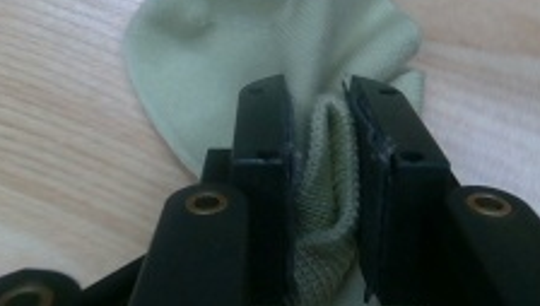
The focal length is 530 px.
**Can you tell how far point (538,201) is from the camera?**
About 11.7 cm.

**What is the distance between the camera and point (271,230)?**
It's about 7.8 cm away.

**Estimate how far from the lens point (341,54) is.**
Estimated at 9.9 cm.

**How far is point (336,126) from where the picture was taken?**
That's 9.3 cm.

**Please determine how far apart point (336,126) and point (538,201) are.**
It comes to 5.5 cm.

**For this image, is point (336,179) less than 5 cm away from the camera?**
no

